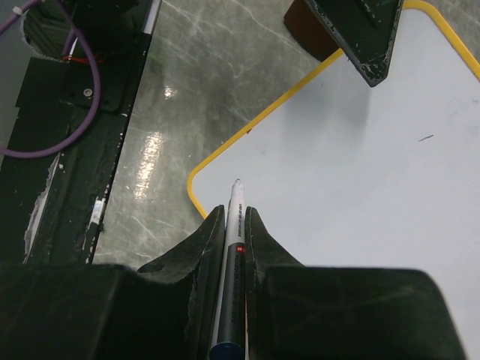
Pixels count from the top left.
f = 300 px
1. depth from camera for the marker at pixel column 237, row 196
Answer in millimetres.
171
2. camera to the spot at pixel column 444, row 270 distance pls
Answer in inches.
9.5
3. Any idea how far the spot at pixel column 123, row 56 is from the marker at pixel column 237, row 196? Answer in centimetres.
29.4
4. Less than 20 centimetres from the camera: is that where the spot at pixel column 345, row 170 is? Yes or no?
No.
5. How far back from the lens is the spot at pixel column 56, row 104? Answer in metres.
0.347
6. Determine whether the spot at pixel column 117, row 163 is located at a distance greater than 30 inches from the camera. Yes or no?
No.
